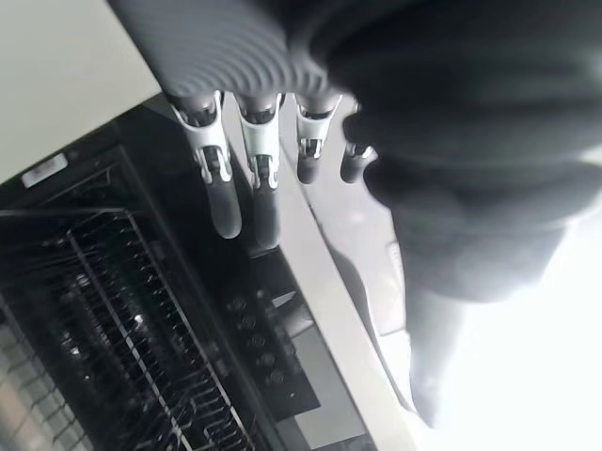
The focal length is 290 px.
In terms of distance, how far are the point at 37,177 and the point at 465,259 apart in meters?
0.412

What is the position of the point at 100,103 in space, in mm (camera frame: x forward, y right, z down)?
(295, -204, -140)

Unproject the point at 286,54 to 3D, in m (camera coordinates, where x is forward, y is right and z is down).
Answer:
(0.063, -0.004, -0.040)

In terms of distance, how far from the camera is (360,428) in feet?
1.142

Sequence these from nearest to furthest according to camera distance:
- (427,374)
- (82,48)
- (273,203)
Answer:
(427,374), (273,203), (82,48)

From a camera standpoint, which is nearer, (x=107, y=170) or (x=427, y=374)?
(x=427, y=374)

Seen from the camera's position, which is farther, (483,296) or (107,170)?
(107,170)

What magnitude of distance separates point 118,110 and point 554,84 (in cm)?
35.6

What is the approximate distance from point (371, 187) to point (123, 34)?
34.1cm

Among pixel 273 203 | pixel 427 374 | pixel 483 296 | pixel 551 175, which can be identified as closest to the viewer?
pixel 551 175

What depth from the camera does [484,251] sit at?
6.2 centimetres

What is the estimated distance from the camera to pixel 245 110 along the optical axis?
0.383ft

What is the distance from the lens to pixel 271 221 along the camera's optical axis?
0.514 feet

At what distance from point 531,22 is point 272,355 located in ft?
1.157

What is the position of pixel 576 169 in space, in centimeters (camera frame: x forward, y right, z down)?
(4.6, 4.3, -1.2)

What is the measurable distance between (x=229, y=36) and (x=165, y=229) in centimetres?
30.4

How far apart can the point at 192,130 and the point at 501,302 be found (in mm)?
111

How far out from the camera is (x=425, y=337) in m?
0.088

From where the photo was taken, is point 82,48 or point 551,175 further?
point 82,48

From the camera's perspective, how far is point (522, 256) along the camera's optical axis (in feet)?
0.196

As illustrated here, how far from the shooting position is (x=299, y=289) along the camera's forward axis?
295 mm

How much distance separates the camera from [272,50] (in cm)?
6.2

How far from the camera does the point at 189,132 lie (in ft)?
0.360
